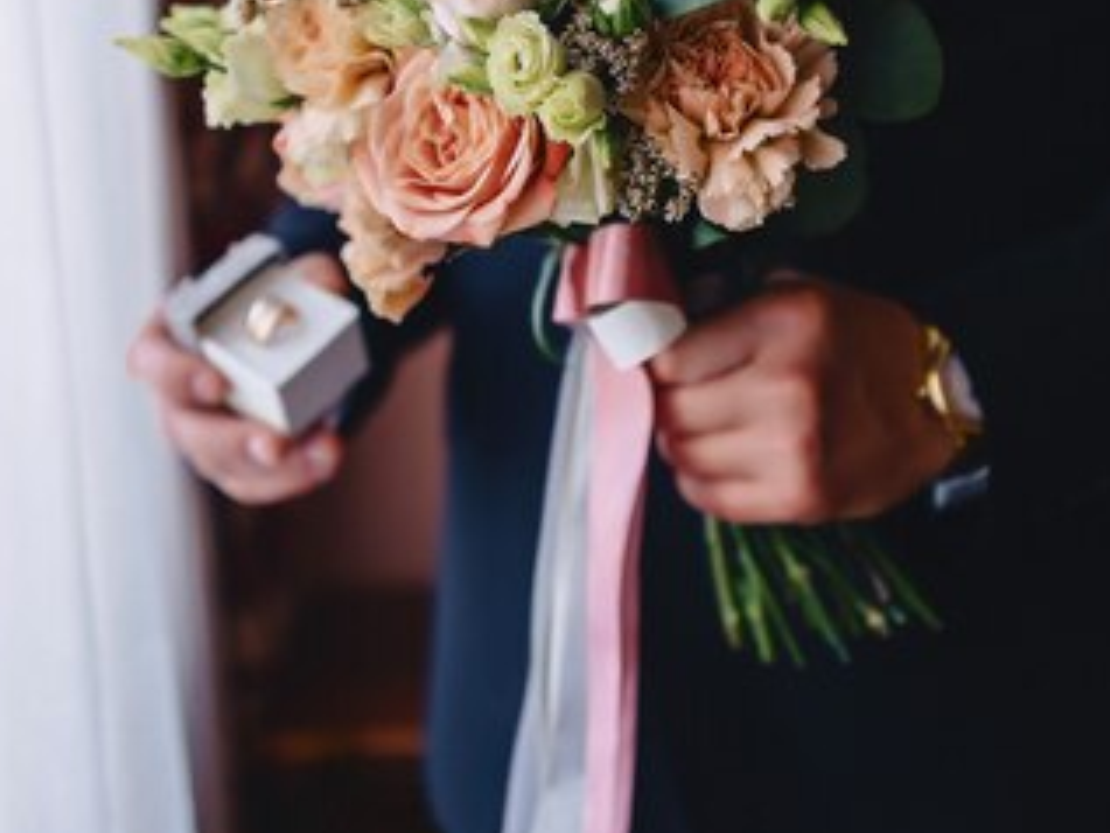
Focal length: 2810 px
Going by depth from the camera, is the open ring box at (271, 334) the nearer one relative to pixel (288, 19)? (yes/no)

no

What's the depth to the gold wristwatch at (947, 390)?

94.6 cm

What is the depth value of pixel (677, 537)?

102.3 cm

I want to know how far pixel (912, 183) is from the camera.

100.1 cm

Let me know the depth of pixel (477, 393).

109.8 cm

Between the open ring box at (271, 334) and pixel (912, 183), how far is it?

23.4 cm

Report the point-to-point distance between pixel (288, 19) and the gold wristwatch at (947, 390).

25.8 cm

